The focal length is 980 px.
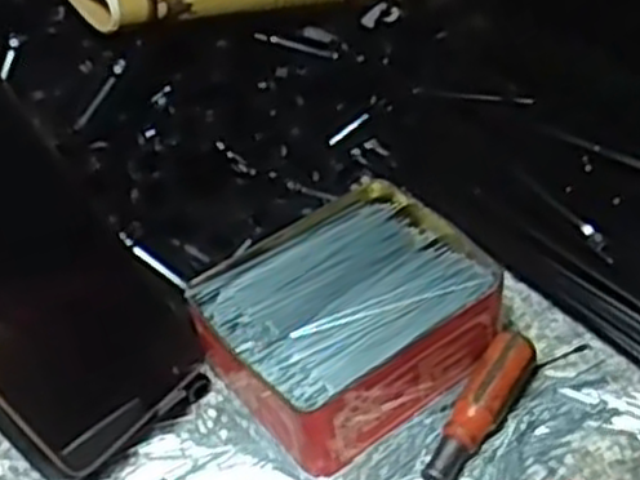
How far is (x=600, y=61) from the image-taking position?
0.510 m

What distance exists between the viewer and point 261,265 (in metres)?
0.474

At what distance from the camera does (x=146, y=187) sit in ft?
1.644

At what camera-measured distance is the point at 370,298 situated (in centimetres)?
45.5

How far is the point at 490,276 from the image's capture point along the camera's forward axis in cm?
45.4

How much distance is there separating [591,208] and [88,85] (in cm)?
27.8

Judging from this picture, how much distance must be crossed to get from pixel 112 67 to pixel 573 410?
0.988 feet

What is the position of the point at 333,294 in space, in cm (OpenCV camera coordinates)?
(0.8, 2.6, 46.2)

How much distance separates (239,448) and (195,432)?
0.93 inches

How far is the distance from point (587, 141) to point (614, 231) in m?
0.054

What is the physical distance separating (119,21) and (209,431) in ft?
0.788

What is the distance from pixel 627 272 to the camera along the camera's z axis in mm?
469

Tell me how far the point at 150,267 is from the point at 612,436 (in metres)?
0.238

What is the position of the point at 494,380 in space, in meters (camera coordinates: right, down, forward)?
(0.079, 0.062, 0.428)

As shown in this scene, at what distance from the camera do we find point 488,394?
0.424m

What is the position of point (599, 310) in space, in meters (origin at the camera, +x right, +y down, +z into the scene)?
(0.139, 0.035, 0.470)

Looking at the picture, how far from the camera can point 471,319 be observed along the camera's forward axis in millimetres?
438

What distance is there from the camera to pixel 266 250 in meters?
0.480
